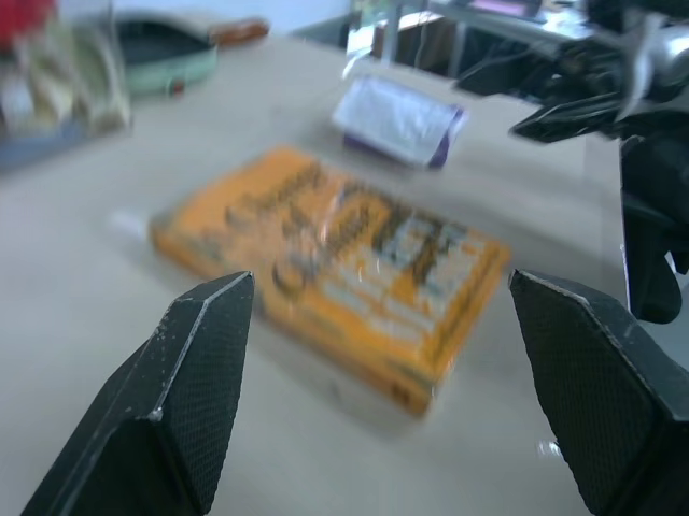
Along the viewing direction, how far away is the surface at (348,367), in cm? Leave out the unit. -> 25.3
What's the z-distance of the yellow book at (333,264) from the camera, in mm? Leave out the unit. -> 304
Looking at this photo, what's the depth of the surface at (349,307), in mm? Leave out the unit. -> 273
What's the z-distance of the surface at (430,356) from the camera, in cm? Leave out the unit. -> 24.9
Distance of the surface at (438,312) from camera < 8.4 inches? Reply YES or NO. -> NO
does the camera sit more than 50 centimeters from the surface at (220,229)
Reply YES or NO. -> NO
